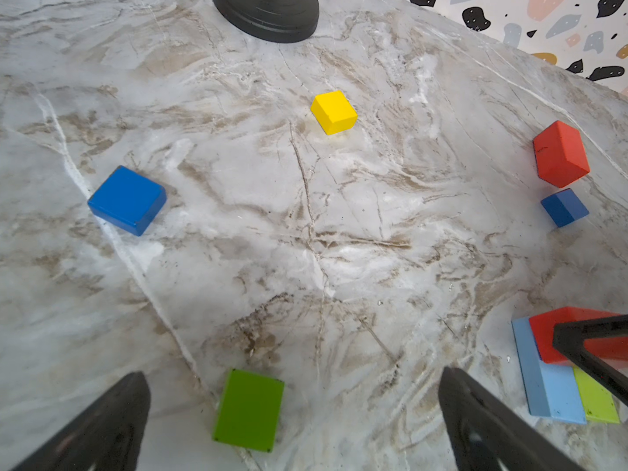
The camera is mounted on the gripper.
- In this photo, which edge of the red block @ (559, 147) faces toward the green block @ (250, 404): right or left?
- Left.
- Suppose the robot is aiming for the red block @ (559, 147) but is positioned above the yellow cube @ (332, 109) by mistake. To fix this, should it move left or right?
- Right.
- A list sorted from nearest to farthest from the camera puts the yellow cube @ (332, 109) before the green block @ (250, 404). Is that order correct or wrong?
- Wrong.
